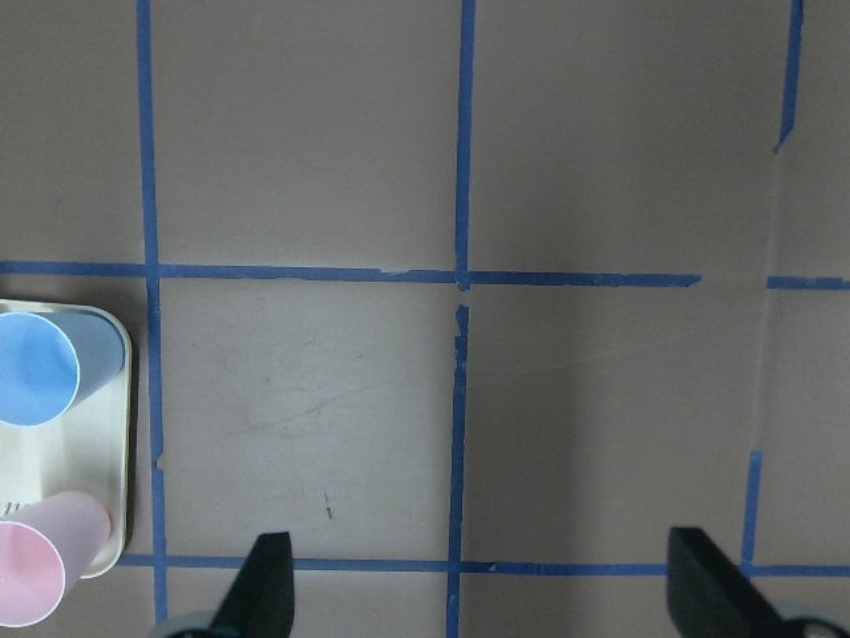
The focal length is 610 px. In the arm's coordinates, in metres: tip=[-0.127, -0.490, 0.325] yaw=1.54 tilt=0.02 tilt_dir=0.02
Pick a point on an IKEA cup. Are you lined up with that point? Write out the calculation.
IKEA cup: pixel (57, 355)
Where the gripper would land: (444, 340)
Error right in the picture ~ -0.296 m
Error up in the picture ~ -0.006 m
Picture right, in the arm's axes = (cos(yaw), sin(yaw)) = (cos(1.54), sin(1.54)) = (0.031, 1.000)
Picture up, in the arm's axes = (-sin(yaw), cos(yaw)) = (-1.000, 0.031)
Move = error right * picture right + error up * picture up = -0.296 * (0.031, 1.000) + (-0.006) * (-1.000, 0.031) = (-0.003, -0.296) m
Goal = tip + move = (-0.127, -0.490) + (-0.003, -0.296) = (-0.130, -0.786) m
Distance to move = sqrt((-0.003)**2 + (-0.296)**2) = 0.296 m
Lined up (within 0.02 m)? 0.296 >= 0.02, so no
